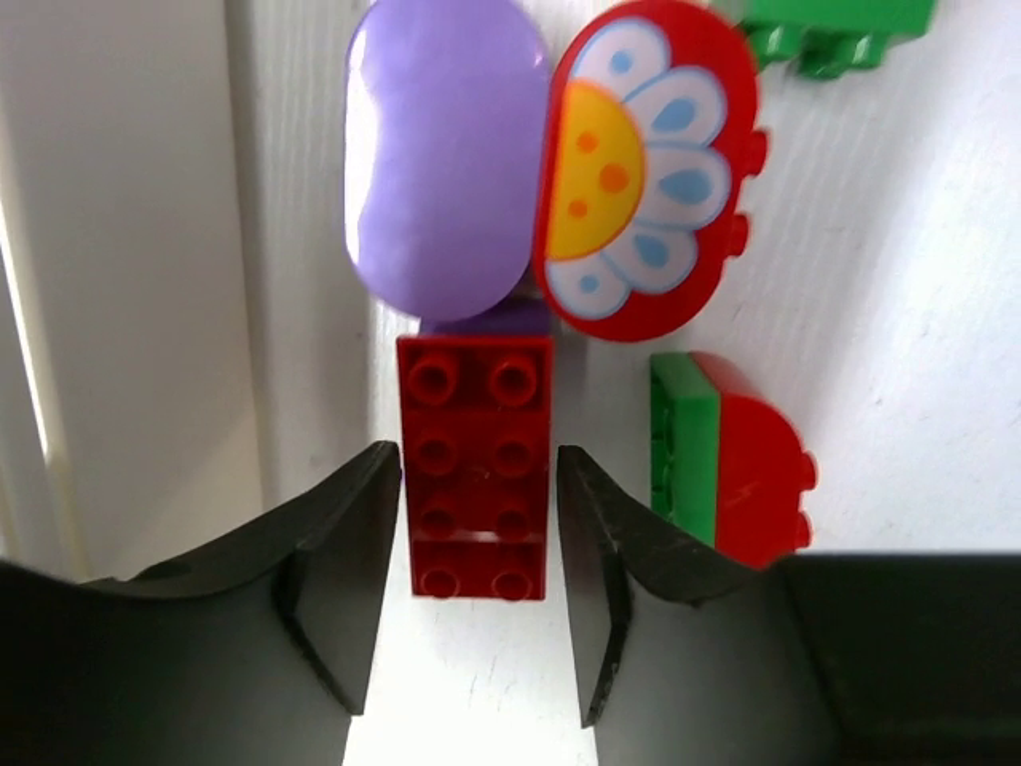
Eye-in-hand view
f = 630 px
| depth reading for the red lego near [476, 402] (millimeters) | 134 |
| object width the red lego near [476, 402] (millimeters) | 31 |
